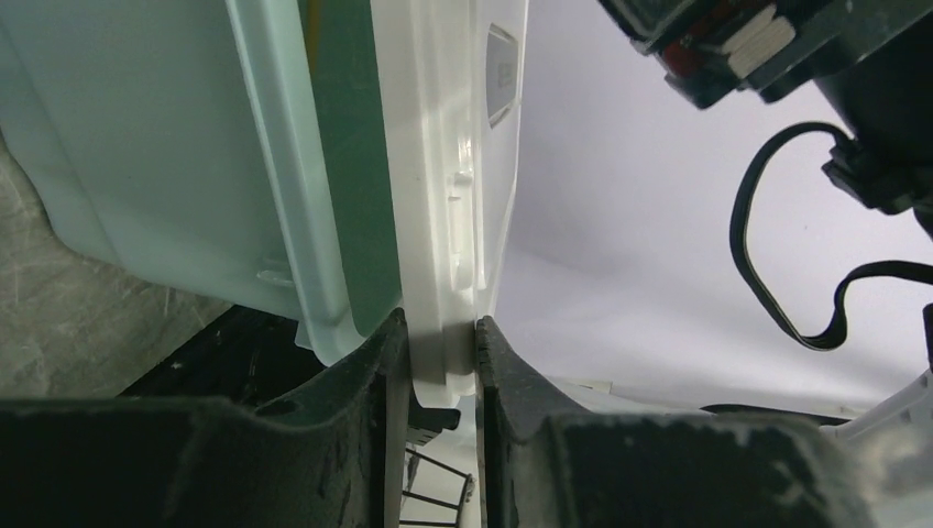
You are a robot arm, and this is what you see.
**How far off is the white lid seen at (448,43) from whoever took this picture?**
Depth: 103 mm.

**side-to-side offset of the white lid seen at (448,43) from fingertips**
I'd say 2 mm to the right.

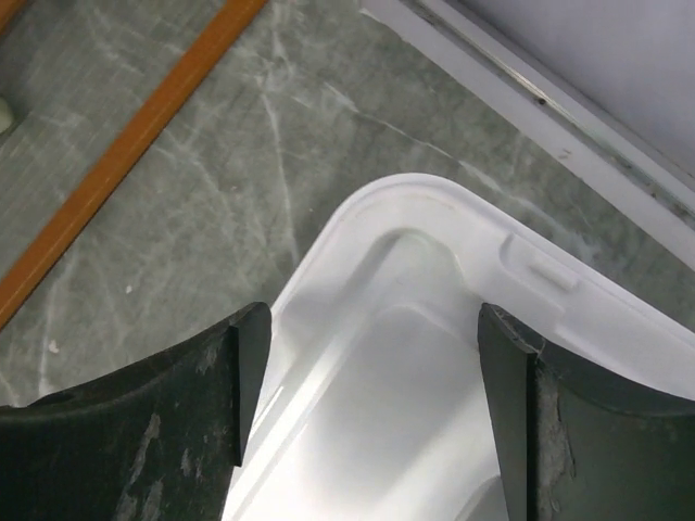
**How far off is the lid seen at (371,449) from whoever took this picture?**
Depth: 176 mm.

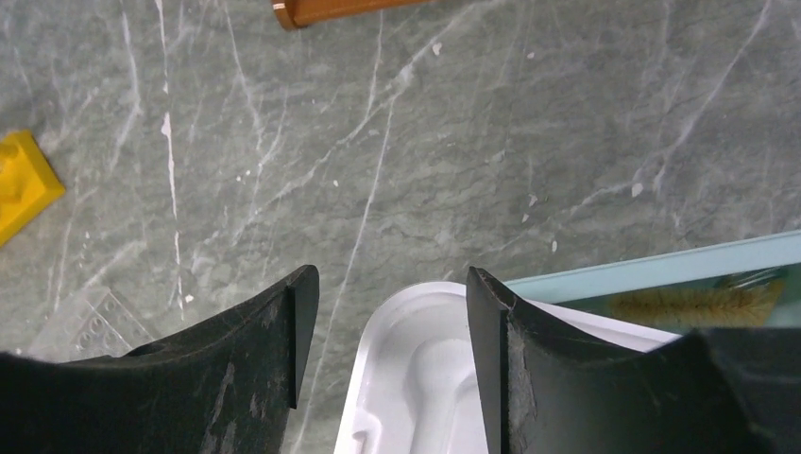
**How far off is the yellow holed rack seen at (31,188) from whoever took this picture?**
Depth: 395 mm.

